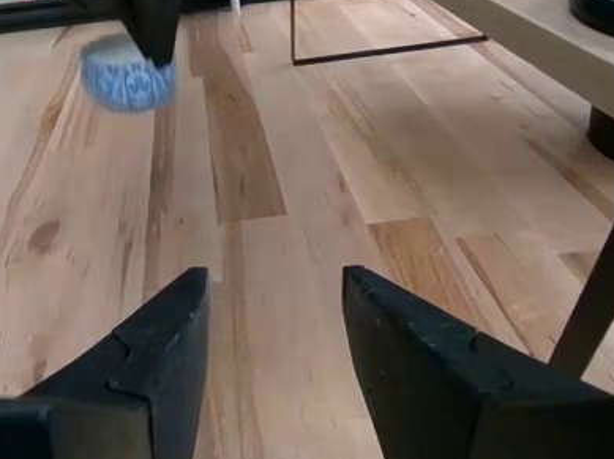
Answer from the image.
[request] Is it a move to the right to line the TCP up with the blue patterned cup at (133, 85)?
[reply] No
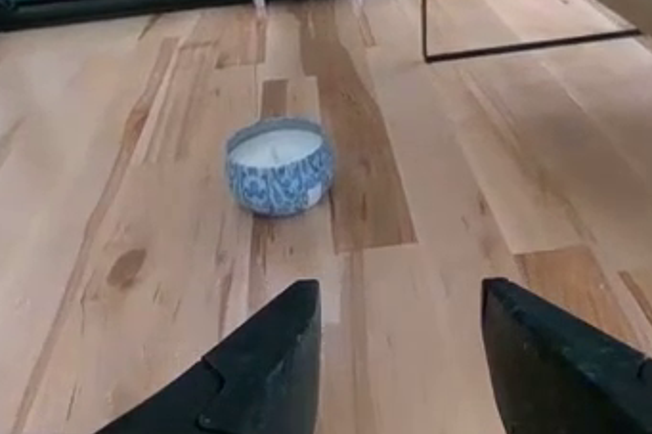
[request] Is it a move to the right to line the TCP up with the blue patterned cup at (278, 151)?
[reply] No
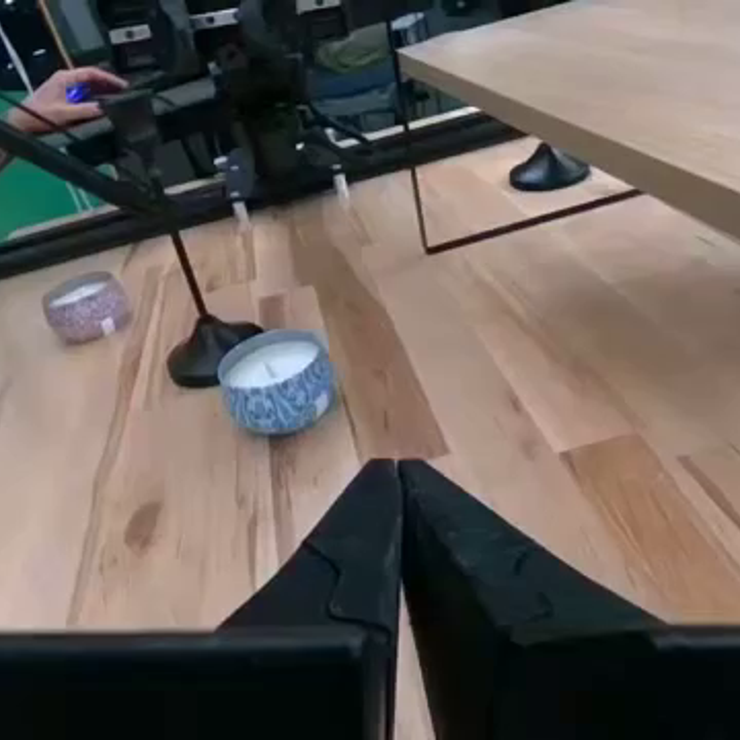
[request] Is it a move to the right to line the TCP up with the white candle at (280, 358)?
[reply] No
